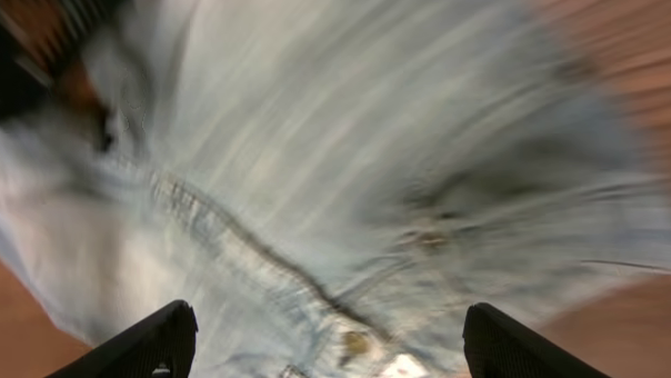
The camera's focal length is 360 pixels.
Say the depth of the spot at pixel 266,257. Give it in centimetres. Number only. 26.0
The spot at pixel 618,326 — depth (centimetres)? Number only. 18.9
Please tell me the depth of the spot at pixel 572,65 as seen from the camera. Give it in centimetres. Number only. 17.1
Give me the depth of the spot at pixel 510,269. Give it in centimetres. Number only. 20.2
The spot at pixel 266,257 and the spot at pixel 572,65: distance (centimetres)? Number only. 21.4
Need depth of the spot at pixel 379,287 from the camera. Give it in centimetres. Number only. 23.3
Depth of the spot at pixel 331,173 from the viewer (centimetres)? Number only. 22.7
